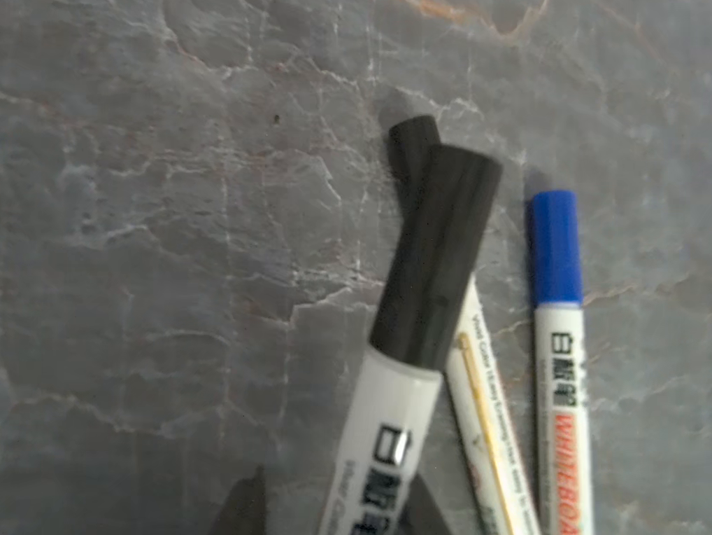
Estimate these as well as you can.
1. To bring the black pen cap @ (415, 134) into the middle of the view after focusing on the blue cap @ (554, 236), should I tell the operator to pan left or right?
left
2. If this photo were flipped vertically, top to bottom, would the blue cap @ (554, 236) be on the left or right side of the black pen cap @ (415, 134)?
right
